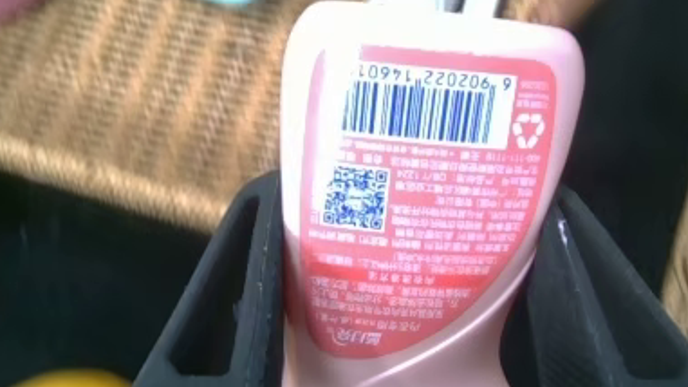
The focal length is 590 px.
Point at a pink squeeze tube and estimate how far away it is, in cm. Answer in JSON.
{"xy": [432, 94], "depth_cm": 9.2}
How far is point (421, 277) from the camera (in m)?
0.10
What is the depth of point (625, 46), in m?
0.26
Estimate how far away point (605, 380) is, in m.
0.08
